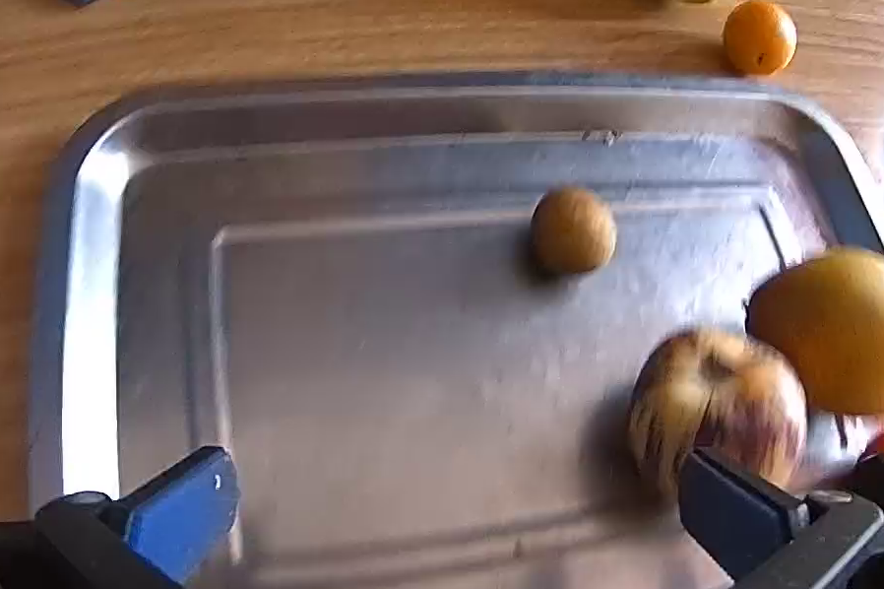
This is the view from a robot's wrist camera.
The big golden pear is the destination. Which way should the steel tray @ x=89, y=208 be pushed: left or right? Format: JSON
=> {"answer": "right"}
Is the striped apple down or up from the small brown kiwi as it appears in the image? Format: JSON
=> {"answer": "down"}
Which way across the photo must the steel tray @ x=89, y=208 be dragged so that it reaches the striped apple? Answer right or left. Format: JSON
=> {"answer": "right"}
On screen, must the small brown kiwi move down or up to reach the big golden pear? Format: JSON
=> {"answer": "down"}
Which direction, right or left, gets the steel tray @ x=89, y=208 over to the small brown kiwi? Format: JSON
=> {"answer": "right"}
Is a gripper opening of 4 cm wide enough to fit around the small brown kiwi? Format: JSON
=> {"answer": true}
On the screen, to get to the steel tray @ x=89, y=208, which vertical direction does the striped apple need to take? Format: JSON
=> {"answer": "up"}
